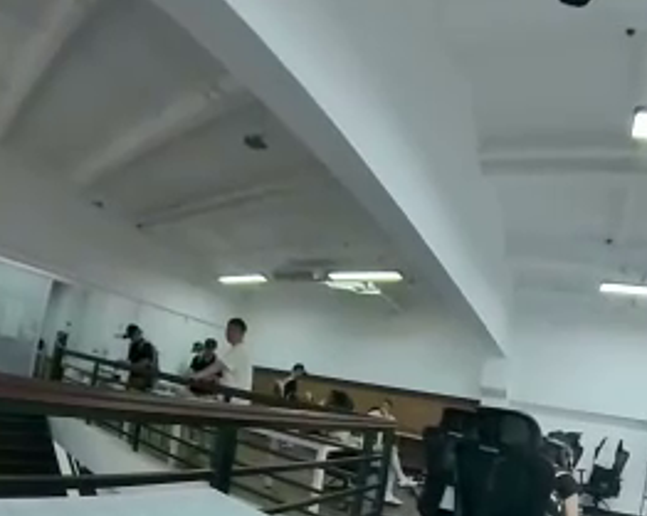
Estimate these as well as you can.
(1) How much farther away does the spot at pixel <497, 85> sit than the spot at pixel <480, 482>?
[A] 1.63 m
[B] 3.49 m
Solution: A
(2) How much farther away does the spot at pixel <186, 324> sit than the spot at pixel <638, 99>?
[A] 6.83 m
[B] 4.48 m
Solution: B
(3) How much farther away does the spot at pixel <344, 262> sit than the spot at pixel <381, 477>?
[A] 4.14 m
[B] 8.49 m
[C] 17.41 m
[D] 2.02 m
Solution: A
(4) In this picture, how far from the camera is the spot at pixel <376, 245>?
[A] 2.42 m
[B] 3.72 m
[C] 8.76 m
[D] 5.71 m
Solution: D
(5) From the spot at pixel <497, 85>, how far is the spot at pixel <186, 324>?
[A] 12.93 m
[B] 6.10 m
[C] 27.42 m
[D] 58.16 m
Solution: B
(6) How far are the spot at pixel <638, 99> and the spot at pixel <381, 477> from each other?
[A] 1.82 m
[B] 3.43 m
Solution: B
